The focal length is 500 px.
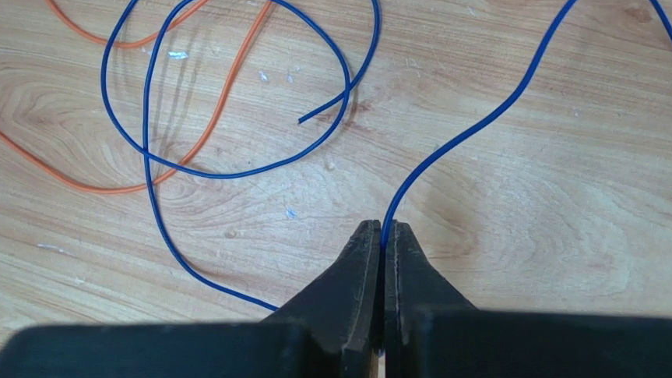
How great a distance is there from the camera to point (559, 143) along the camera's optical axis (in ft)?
0.582

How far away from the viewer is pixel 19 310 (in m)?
0.239

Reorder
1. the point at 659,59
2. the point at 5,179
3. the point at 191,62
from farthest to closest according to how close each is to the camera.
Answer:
the point at 5,179 > the point at 191,62 > the point at 659,59

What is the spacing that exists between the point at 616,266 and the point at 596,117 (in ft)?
0.182

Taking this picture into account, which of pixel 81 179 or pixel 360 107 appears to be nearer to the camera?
pixel 360 107

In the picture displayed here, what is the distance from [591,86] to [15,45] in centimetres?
23.9

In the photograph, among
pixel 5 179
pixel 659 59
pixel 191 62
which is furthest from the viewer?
pixel 5 179

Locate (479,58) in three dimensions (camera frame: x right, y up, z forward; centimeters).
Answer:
(5.4, 4.9, 18.2)

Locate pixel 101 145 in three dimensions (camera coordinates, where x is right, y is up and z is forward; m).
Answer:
(-0.099, 0.019, 0.222)

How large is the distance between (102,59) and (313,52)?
0.091 meters

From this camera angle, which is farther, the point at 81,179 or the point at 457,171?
the point at 81,179

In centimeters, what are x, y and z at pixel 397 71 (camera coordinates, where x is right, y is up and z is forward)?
(2.4, 4.5, 19.0)

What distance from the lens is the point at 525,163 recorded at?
18.1 cm

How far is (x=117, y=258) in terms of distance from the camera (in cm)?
22.5

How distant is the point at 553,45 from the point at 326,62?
0.279 ft

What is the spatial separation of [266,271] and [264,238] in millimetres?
13

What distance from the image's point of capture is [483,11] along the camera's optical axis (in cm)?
18.0

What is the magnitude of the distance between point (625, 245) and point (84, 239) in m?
0.221

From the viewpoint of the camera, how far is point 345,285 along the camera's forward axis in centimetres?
9.6

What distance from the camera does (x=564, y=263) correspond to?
0.593 feet

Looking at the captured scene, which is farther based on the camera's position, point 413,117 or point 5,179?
point 5,179

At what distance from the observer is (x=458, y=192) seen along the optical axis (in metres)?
0.188

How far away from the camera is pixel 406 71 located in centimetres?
18.9
